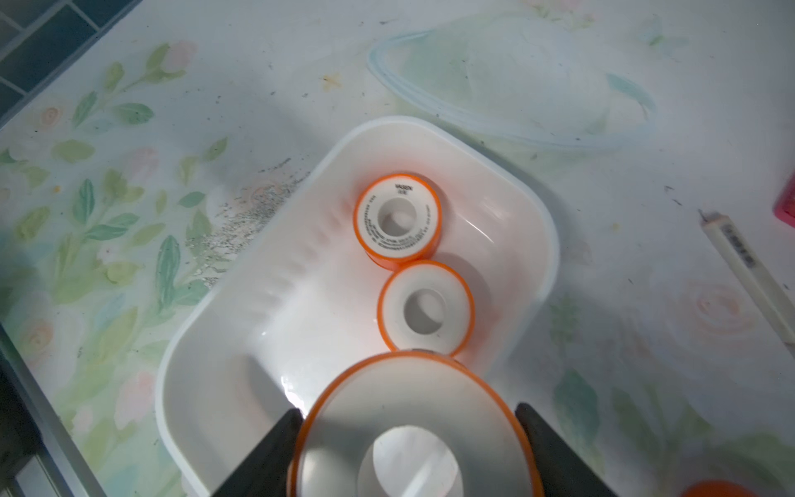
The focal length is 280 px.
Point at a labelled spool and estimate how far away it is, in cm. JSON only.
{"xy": [398, 206], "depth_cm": 23.0}
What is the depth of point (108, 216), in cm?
28.5
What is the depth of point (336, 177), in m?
0.21
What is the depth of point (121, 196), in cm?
29.0
